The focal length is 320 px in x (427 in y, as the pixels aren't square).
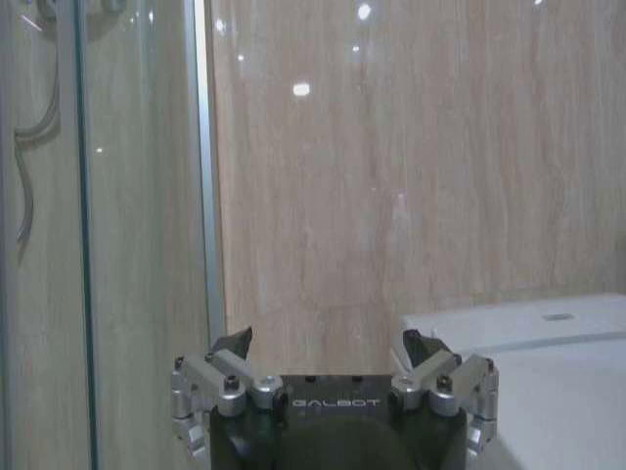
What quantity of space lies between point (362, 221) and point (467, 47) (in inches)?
14.12

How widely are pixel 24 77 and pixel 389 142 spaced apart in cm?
76.8

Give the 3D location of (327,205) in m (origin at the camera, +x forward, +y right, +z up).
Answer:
(0.618, 0.025, 0.054)

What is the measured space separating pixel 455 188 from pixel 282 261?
35.9 centimetres

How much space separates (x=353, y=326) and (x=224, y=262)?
263 millimetres

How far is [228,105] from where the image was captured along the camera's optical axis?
0.638 meters

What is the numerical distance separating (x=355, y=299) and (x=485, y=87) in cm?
42.5

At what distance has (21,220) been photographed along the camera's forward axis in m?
0.627

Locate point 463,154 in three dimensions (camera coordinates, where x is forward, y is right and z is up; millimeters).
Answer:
(630, 301, 132)

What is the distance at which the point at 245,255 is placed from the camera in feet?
2.004

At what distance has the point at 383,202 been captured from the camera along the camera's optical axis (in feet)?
2.026

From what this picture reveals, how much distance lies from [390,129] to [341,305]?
0.922 ft

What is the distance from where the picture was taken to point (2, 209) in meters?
0.616

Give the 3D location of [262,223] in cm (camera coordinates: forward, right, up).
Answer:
(61.6, -10.1, 2.6)

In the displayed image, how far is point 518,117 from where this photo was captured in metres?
0.635

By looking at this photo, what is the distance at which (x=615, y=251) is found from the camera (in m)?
0.611

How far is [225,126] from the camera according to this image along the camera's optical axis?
63.4 centimetres

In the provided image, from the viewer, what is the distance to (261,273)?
60.7 cm
